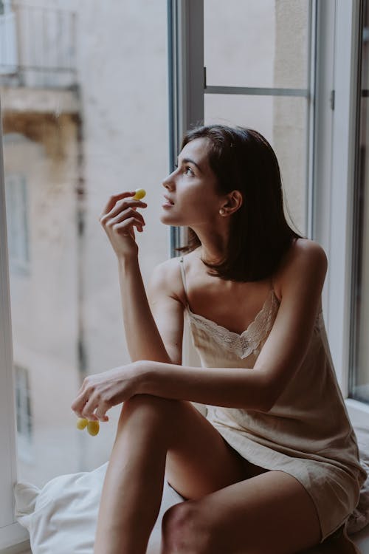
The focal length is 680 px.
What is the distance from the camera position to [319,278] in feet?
4.90

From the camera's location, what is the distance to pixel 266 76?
2.19m

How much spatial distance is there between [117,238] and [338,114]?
3.78 feet

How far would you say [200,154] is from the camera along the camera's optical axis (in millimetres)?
1490

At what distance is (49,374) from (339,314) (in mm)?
1099

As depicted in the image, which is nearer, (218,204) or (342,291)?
(218,204)

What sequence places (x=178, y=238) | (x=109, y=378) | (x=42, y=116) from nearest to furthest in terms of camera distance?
(x=109, y=378) < (x=42, y=116) < (x=178, y=238)

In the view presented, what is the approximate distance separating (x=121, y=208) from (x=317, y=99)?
3.72 feet

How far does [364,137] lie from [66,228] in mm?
1104

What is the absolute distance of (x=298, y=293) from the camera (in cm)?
146

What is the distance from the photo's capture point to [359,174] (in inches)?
91.7

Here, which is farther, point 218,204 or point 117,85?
point 117,85

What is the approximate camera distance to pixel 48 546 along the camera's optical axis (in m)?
1.56

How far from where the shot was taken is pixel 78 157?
179 centimetres

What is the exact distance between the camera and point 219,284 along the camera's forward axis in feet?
5.28

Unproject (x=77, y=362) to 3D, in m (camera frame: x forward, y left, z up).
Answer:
(1.87, 0.29, -0.23)

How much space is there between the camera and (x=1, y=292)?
1.63m

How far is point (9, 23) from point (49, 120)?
24cm

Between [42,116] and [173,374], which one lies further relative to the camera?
[42,116]

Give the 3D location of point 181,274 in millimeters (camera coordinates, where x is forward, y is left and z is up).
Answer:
(1655, 8, 6)

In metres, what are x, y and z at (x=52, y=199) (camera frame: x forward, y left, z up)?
(1.76, 0.34, 0.20)

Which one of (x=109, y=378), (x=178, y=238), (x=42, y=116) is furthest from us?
(x=178, y=238)

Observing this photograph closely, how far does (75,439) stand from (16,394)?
24 centimetres
